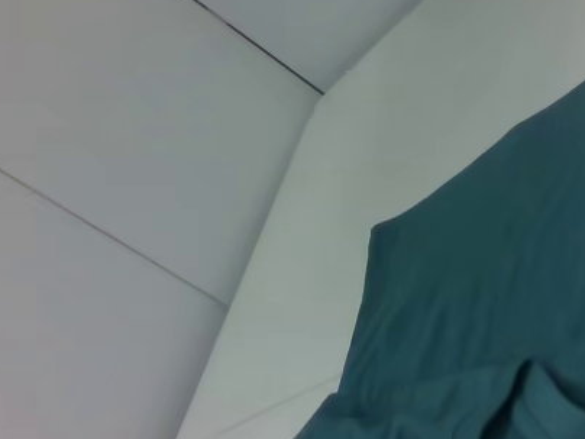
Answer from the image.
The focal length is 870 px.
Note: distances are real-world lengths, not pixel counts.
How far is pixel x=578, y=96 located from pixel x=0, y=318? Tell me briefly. The estimated distance from pixel x=0, y=318 to pixel x=578, y=96 is 0.666 m.
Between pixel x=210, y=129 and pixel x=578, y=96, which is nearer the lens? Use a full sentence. Between pixel x=578, y=96 and pixel x=210, y=129, the lens is nearest to pixel x=578, y=96.
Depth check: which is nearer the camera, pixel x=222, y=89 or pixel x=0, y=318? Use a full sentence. In the comparison between pixel x=222, y=89 and pixel x=0, y=318, the closer to the camera is pixel x=0, y=318.
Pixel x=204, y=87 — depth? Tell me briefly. Pixel x=204, y=87 has a depth from the camera of 1.231 m.
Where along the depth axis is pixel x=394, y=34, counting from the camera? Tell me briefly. Measured from the camera, pixel x=394, y=34 is 1.166 m away.
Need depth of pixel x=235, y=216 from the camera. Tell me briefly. Along the camera's viewing axis, pixel x=235, y=216 is 1.183 m out.
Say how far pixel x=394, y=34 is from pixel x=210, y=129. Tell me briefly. The straight-line distance between pixel x=394, y=34 and pixel x=210, y=129 is 0.280 m.
